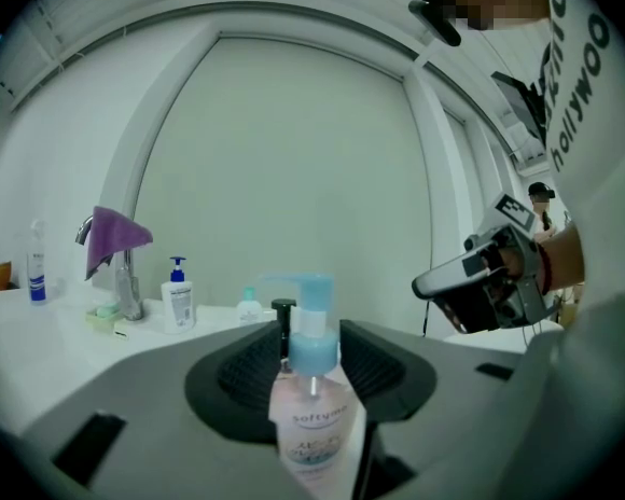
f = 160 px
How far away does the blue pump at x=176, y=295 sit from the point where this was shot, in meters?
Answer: Somewhere near 0.279 meters.
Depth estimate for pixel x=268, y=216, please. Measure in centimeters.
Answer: Roughly 62.5 centimeters.
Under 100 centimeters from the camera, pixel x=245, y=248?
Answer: yes
